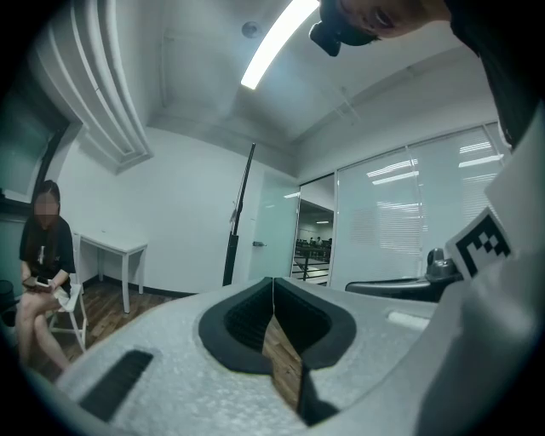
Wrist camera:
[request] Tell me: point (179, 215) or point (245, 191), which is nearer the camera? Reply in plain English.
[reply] Between point (245, 191) and point (179, 215), the nearer to the camera turns out to be point (179, 215).
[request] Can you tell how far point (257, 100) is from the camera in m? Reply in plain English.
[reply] The distance between the lens and point (257, 100) is 1.88 m.
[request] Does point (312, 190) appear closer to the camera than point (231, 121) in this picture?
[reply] no
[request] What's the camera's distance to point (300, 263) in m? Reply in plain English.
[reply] The estimated depth of point (300, 263) from the camera is 2.90 m.
